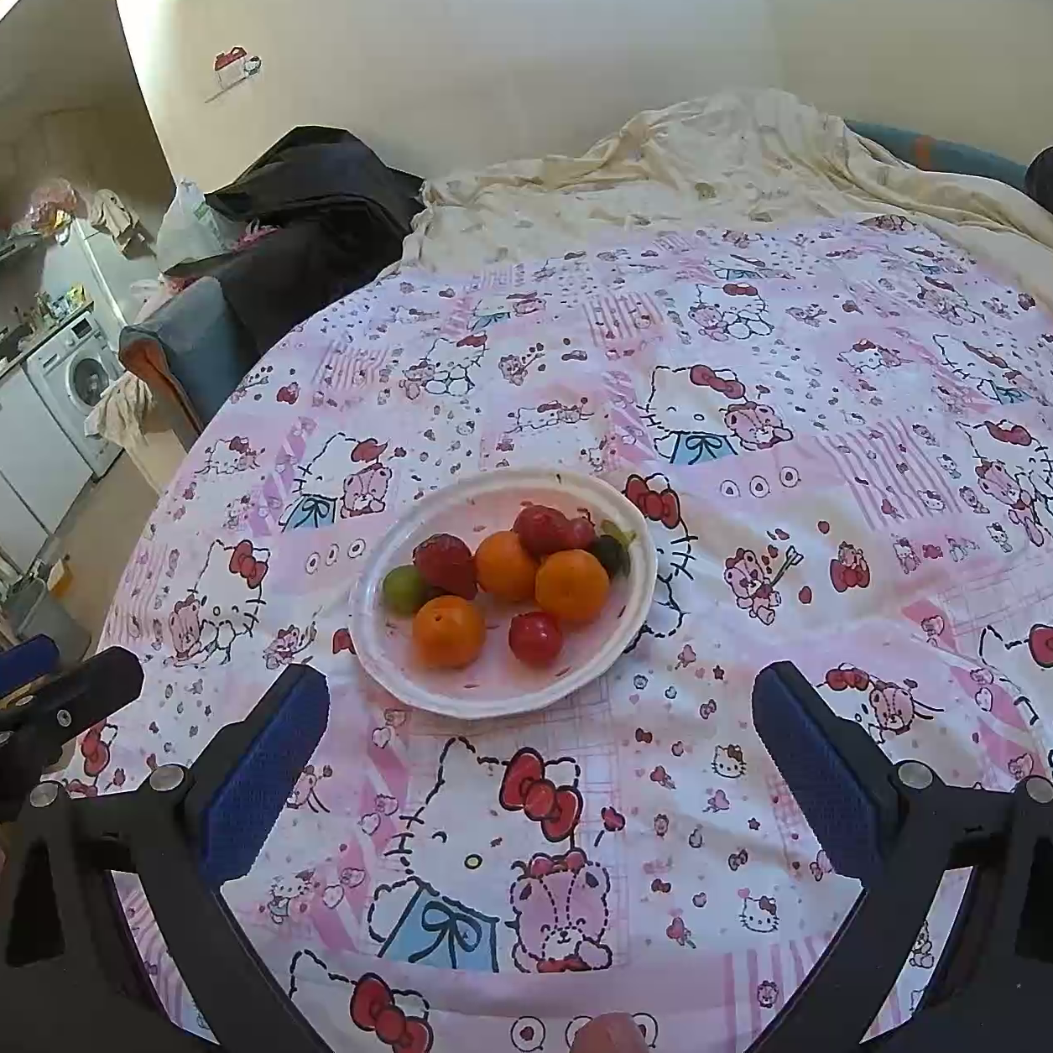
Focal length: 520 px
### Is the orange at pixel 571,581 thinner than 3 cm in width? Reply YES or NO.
NO

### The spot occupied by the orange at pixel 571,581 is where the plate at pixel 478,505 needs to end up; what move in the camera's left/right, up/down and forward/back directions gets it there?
right by 6.4 cm, down by 4.6 cm and back by 9.5 cm

